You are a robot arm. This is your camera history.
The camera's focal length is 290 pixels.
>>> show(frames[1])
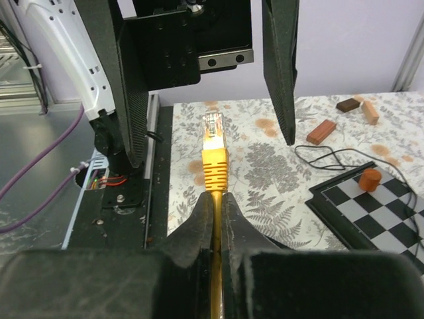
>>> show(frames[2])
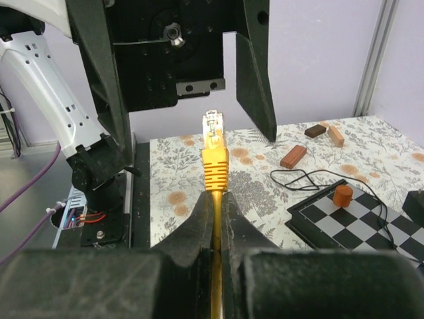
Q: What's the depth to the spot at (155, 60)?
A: 207 mm
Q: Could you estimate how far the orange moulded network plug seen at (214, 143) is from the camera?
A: 150 mm
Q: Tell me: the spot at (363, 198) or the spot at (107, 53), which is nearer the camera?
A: The spot at (107, 53)
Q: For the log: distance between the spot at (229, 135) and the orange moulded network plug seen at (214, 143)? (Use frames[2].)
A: 665 mm
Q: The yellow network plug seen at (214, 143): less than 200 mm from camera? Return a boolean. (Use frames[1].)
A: True
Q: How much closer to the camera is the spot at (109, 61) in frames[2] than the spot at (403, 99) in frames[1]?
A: 612 mm
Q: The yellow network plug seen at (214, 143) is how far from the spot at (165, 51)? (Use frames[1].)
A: 81 mm
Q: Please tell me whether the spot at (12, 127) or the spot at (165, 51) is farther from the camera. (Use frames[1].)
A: The spot at (12, 127)
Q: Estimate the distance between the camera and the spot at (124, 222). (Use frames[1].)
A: 493 mm
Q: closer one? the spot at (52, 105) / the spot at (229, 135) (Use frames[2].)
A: The spot at (52, 105)
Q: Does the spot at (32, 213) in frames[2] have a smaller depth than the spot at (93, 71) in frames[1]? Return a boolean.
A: False
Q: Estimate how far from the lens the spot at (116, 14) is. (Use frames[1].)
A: 156 mm
